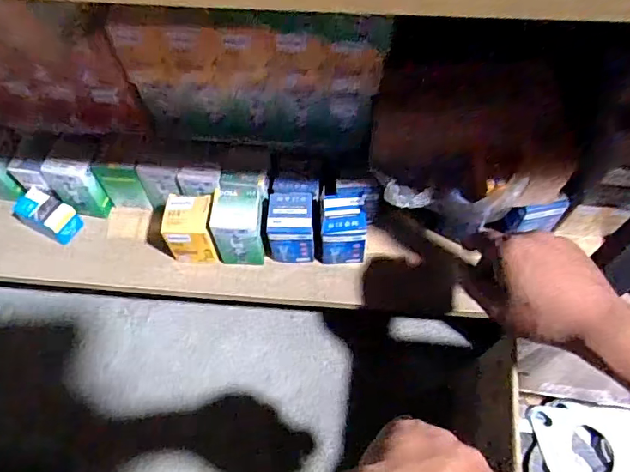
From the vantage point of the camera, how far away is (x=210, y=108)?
1.690ft

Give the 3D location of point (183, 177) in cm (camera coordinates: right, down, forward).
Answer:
(-14.1, -6.3, 53.3)

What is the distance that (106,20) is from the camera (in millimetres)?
422

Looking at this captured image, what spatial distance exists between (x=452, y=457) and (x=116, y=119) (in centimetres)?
46.4

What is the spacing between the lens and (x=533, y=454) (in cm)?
53.6

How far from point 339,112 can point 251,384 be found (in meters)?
0.336

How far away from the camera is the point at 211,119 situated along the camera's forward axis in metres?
0.531

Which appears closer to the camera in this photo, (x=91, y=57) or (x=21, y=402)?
(x=91, y=57)

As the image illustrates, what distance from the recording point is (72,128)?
0.567 metres

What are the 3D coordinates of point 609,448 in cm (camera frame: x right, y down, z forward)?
(31.4, 22.7, 53.3)

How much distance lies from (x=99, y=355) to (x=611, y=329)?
1.837 ft

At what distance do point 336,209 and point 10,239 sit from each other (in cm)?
38.2

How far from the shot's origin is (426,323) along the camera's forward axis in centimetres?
63.1

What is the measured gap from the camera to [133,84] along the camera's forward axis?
487 mm

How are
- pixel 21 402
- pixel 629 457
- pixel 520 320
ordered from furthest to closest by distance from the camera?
pixel 21 402, pixel 629 457, pixel 520 320

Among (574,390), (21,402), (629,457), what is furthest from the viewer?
(21,402)

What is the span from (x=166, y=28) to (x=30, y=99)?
197 mm

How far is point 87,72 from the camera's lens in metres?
0.483

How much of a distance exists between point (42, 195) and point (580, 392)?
593mm

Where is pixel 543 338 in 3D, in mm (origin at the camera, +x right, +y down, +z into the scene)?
(153, 69, 334)

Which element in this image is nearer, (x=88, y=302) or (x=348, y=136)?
(x=348, y=136)

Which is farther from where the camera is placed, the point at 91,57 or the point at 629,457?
the point at 629,457

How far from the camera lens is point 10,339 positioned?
64.1 cm
